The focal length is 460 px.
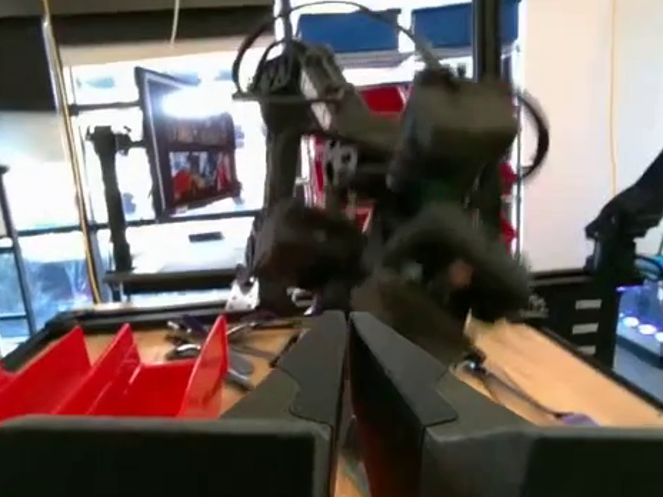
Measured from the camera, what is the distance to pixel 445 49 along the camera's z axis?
2.570 meters

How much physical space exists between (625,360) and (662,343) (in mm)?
202

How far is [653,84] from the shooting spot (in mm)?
3058

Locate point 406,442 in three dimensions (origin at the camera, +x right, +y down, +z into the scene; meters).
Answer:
(0.010, 0.027, 0.065)

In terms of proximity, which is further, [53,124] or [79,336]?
[53,124]

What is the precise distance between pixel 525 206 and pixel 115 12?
9.943ft

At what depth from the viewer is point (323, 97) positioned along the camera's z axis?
0.460m

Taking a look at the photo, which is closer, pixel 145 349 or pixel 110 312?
pixel 145 349

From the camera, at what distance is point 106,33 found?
120.62 inches

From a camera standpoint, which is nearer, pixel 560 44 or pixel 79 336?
pixel 79 336

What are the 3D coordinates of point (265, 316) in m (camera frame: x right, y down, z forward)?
(-0.111, 0.112, 0.757)

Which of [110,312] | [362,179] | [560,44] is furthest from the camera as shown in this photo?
[560,44]

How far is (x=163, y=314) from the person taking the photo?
2.548 feet

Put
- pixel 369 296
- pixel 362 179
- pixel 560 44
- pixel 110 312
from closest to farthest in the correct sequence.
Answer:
pixel 369 296 < pixel 362 179 < pixel 110 312 < pixel 560 44

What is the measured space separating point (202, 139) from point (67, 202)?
2.318 metres

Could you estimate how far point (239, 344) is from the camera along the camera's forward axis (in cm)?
66.9

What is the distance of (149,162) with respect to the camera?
1.143 m

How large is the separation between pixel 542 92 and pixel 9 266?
3791 mm

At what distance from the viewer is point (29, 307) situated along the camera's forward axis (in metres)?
3.214

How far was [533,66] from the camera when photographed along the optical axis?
9.746 feet

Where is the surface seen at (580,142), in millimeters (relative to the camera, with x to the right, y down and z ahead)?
(1607, -689, 3084)

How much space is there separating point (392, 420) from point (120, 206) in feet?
4.435

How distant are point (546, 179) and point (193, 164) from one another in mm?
2535
